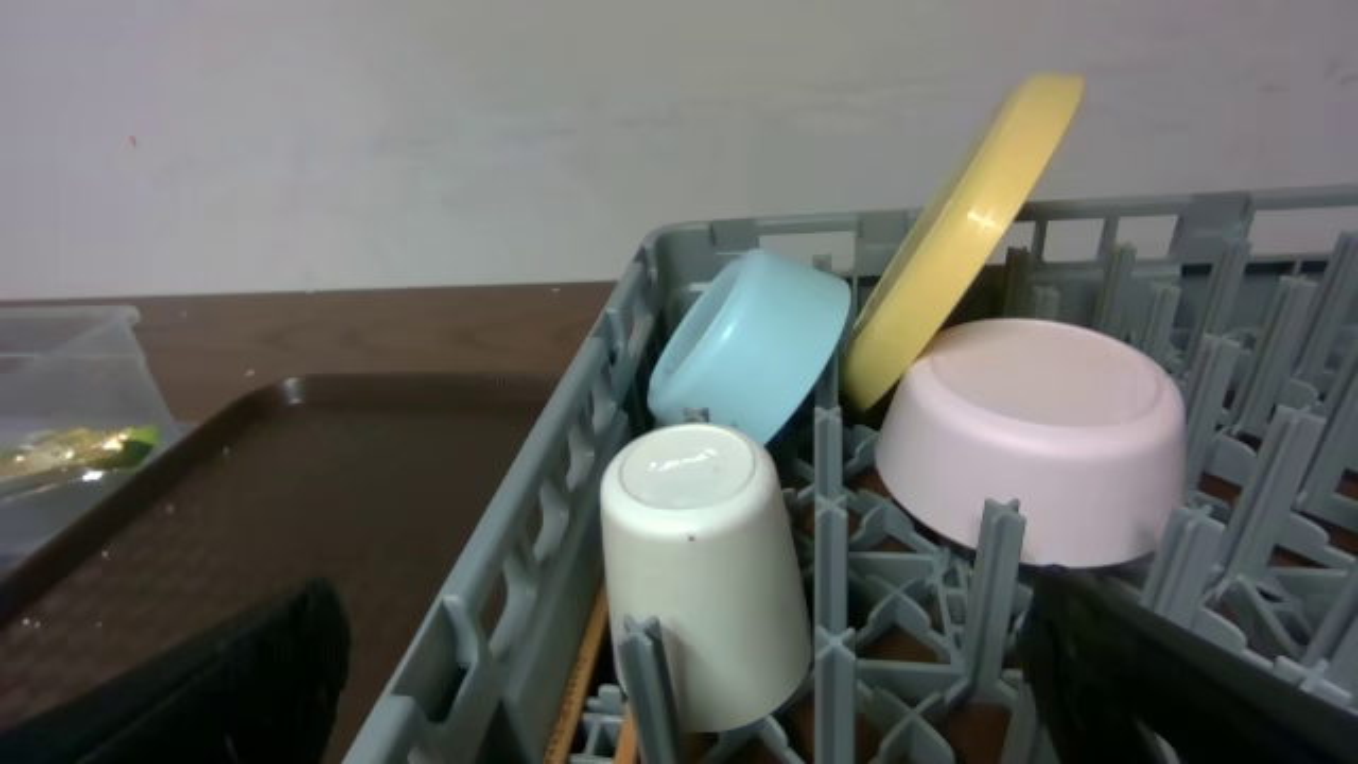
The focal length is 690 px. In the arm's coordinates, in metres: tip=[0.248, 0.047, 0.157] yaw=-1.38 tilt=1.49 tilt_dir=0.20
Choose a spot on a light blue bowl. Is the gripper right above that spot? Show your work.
Light blue bowl: pixel (747, 353)
Going straight down, the gripper lands: below the image
Offset right in the image ≈ 0.022 m
Offset up in the image ≈ 0.199 m
Image right, in the arm's axes = (cos(yaw), sin(yaw)) = (cos(-1.38), sin(-1.38)) = (0.190, -0.982)
Image up, in the arm's axes = (-sin(yaw), cos(yaw)) = (0.982, 0.190)
Move = offset right · image right + offset up · image up = 0.022 · (0.190, -0.982) + 0.199 · (0.982, 0.190) = (0.200, 0.016) m
Goal = tip + move = (0.248, 0.047) + (0.200, 0.016) = (0.448, 0.063) m
Distance to move = √(0.200² + 0.016²) = 0.201 m
Lined up (within 0.02 m)? 0.201 ≥ 0.02, so no
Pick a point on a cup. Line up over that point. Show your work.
Cup: pixel (701, 554)
Going straight down, the gripper lands: below the image
Offset right in the image ≈ -0.002 m
Offset up in the image ≈ 0.085 m
Image right, in the arm's axes = (cos(yaw), sin(yaw)) = (cos(-1.38), sin(-1.38)) = (0.190, -0.982)
Image up, in the arm's axes = (-sin(yaw), cos(yaw)) = (0.982, 0.190)
Move = offset right · image right + offset up · image up = -0.002 · (0.190, -0.982) + 0.085 · (0.982, 0.190) = (0.083, 0.018) m
Goal = tip + move = (0.248, 0.047) + (0.083, 0.018) = (0.331, 0.065) m
Distance to move = √(0.083² + 0.018²) = 0.085 m
Lined up already (within 0.02 m)? 0.085 ≥ 0.02, so no
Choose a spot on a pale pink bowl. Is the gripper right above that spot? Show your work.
Pale pink bowl: pixel (1034, 417)
Going straight down, the gripper lands: below the image
Offset right in the image ≈ 0.118 m
Offset up in the image ≈ 0.140 m
Image right, in the arm's axes = (cos(yaw), sin(yaw)) = (cos(-1.38), sin(-1.38)) = (0.190, -0.982)
Image up, in the arm's axes = (-sin(yaw), cos(yaw)) = (0.982, 0.190)
Move = offset right · image right + offset up · image up = 0.118 · (0.190, -0.982) + 0.140 · (0.982, 0.190) = (0.160, -0.089) m
Goal = tip + move = (0.248, 0.047) + (0.160, -0.089) = (0.408, -0.042) m
Distance to move = √(0.160² + (-0.089)²) = 0.183 m
Lined up (within 0.02 m)? 0.183 ≥ 0.02, so no
